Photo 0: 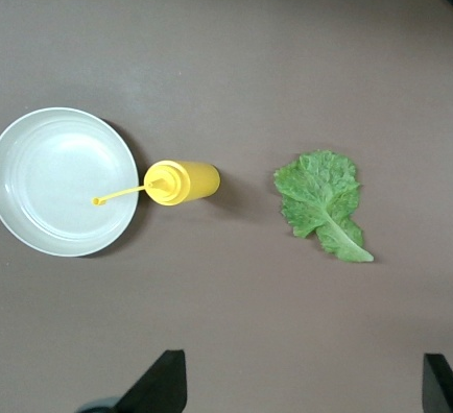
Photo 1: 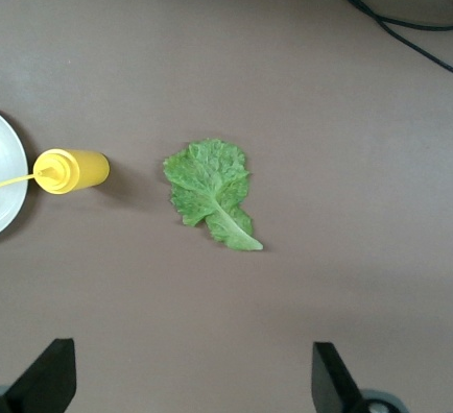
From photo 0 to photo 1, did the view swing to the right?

Yes.

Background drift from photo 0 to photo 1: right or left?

Left.

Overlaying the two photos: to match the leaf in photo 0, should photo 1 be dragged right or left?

Right.

